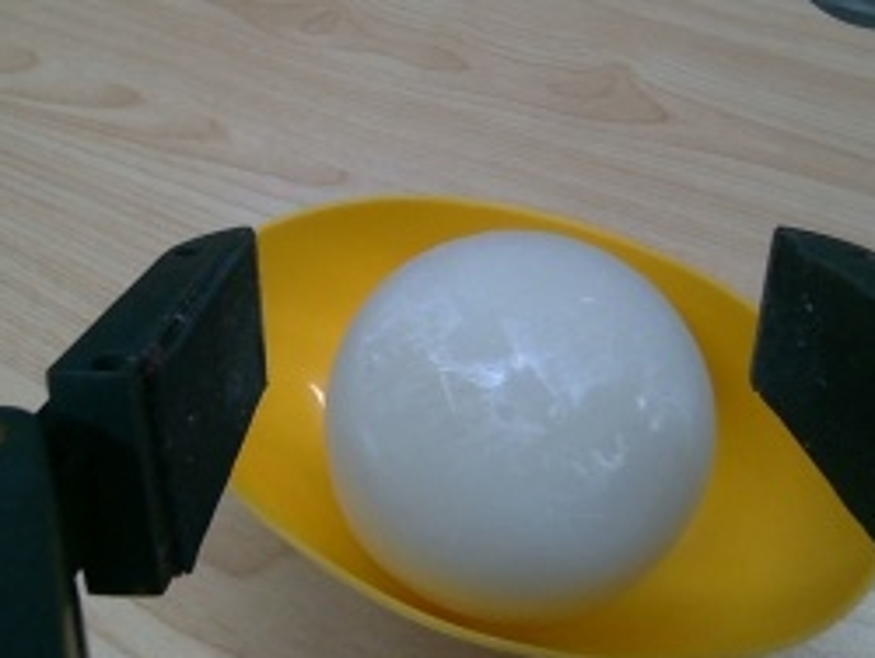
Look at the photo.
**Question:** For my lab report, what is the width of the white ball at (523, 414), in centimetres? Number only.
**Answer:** 6

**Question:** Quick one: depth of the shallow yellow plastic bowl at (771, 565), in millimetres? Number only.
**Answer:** 124

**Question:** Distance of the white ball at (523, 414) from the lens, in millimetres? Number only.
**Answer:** 118

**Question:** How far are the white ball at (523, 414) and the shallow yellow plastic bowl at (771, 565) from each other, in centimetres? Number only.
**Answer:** 5

